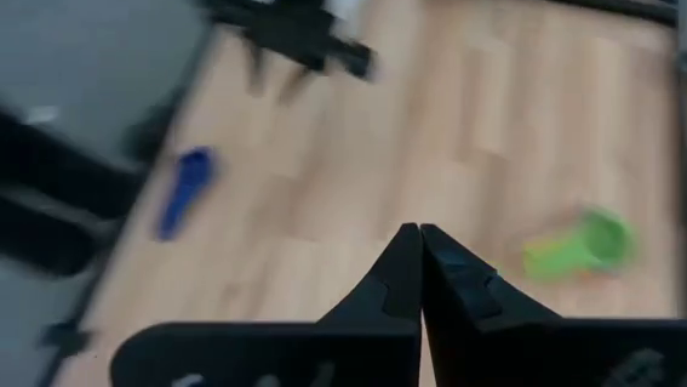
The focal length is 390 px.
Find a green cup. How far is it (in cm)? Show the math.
Location: (590, 248)
Edge pixels: (524, 251), (632, 235)
Span in pixels = √((632 − 524)² + (251 − 235)²) = 109 px
True span ≈ 12.8 cm
Distance from the camera = focal length × true span ÷ span in pixels = 390 × 12.8 ÷ 109 = 45.8 cm
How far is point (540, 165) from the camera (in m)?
0.563
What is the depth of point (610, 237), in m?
0.464
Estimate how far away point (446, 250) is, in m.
0.087
